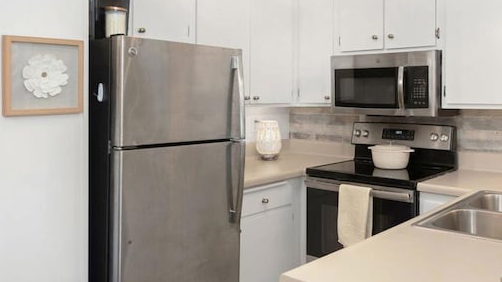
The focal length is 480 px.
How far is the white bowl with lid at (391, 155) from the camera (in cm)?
300.6
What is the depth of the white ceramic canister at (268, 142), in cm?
344.7
